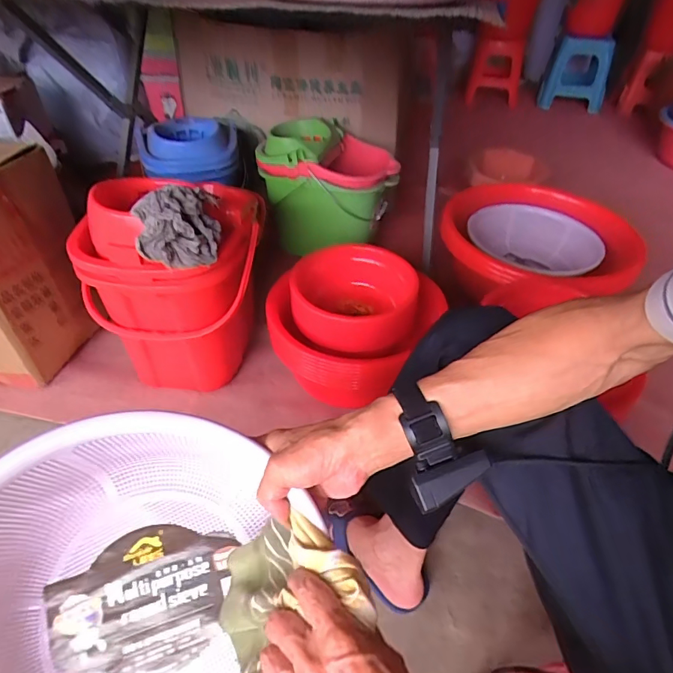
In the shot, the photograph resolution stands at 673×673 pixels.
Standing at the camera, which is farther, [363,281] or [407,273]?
[363,281]

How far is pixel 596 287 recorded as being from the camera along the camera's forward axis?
105.6 centimetres

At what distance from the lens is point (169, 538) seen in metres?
0.481

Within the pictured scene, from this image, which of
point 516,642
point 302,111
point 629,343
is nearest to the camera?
point 629,343

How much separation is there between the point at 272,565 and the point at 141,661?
16.9 cm

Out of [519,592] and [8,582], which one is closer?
[8,582]

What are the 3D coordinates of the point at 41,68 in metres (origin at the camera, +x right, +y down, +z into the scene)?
(-0.983, -0.893, 1.544)

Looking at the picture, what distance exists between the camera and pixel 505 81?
2.405m

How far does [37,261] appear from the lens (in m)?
0.892

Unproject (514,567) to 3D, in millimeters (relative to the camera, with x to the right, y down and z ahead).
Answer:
(288, 373, 750)

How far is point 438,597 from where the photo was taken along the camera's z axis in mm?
711

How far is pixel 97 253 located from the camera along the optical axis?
764 millimetres

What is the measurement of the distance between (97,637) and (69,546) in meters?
0.090

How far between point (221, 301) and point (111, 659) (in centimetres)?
52.5

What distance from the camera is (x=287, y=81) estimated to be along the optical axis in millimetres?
1253

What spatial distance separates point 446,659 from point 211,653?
37.3 centimetres

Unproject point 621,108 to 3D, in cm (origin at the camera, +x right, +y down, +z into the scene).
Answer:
(143.6, -115.2, 234.3)

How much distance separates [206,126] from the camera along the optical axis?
4.134 ft

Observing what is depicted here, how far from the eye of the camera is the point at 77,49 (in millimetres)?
1697

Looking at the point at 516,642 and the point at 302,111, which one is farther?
the point at 302,111

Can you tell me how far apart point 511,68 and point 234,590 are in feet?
9.122

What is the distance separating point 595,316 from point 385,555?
1.480 ft

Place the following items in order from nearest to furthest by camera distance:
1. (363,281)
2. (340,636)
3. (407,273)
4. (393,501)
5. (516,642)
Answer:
(340,636)
(393,501)
(516,642)
(407,273)
(363,281)
